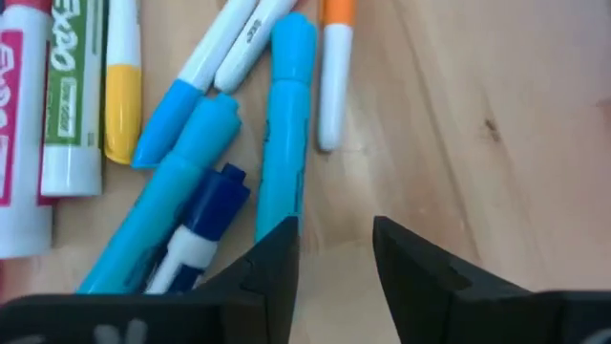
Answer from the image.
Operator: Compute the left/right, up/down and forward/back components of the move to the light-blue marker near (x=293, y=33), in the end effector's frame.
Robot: left: 1.6 centimetres, up: 6.4 centimetres, forward: 3.6 centimetres
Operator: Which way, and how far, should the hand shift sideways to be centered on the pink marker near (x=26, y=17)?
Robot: left: 11.6 centimetres
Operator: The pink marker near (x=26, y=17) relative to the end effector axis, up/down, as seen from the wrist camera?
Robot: up: 7.0 centimetres
